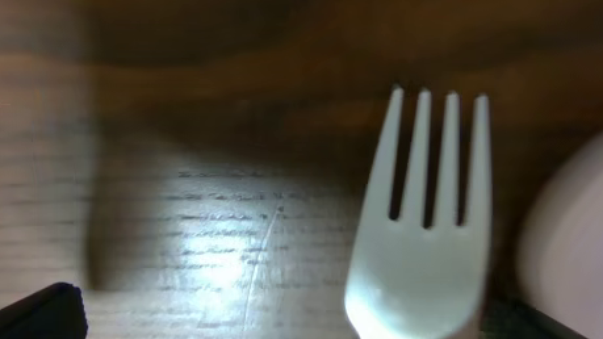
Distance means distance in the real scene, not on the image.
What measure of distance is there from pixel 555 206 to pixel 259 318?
2.74 inches

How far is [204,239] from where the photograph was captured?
95 millimetres

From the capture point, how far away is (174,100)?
3.26 inches

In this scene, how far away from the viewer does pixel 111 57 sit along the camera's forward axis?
0.262 feet

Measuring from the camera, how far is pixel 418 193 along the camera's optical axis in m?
0.084

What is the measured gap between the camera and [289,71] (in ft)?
0.264

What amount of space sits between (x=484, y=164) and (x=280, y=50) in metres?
0.046

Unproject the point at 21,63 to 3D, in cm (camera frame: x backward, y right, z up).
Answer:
(-8.0, -5.5, 2.1)

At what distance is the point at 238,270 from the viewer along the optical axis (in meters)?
0.097

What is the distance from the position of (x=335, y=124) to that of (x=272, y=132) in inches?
0.49

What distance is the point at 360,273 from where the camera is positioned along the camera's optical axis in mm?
87

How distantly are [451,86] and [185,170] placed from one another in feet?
0.180

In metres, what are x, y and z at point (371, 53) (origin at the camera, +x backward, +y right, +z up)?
(-0.079, 0.013, 0.021)

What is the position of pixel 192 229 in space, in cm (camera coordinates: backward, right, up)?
(-9.4, -2.4, -1.3)

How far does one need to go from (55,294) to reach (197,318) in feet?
0.107

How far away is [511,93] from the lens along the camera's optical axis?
0.267 feet

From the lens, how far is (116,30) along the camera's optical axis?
0.078 m

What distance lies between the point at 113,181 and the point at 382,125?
0.058 m
